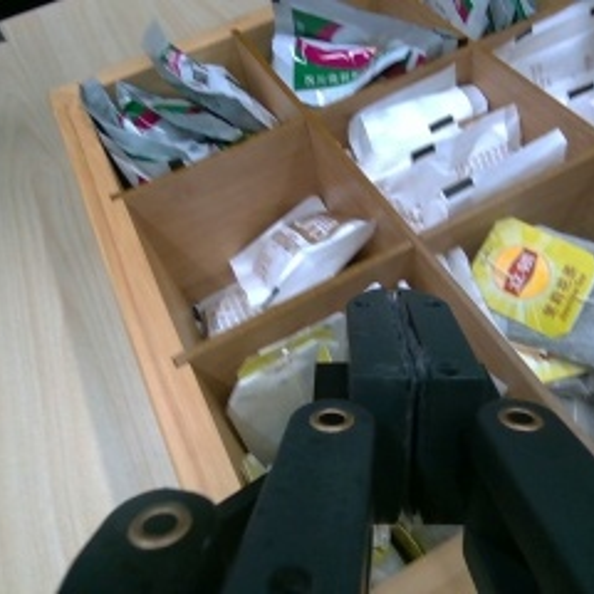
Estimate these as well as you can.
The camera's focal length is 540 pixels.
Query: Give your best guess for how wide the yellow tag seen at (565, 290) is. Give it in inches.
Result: 1.3in
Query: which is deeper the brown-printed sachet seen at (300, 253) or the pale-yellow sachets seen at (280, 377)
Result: the brown-printed sachet
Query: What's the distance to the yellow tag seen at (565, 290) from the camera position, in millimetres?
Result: 150mm
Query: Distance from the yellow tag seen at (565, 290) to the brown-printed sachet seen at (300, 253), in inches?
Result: 3.1in
